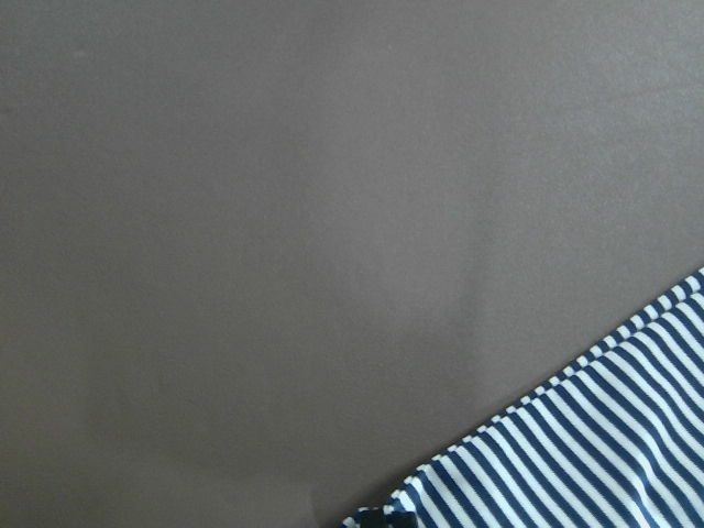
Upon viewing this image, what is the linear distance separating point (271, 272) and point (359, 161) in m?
0.051

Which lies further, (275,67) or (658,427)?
(275,67)

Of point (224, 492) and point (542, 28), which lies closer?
point (224, 492)

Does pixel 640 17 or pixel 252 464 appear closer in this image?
pixel 252 464

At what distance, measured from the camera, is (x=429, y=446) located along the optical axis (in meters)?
0.173

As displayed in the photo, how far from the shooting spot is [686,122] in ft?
0.623

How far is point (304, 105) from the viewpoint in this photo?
7.31 inches

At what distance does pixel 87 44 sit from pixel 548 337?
0.643ft

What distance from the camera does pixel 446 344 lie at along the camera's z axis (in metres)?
0.177

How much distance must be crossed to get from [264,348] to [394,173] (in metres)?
0.077

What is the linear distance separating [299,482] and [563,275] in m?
0.116

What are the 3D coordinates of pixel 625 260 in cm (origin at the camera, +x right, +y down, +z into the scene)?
(9.8, -0.2, 18.3)

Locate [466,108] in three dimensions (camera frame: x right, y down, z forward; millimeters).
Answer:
(42, -58, 188)

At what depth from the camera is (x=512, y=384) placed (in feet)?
0.579

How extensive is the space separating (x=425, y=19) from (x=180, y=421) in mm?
168

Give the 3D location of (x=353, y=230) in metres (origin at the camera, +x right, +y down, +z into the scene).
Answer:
(0.000, -0.013, 0.181)

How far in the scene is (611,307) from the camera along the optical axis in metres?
0.181

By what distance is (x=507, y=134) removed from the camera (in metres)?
0.187

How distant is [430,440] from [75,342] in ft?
0.409

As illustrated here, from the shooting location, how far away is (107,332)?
0.570 feet

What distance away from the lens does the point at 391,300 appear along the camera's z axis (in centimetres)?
17.9
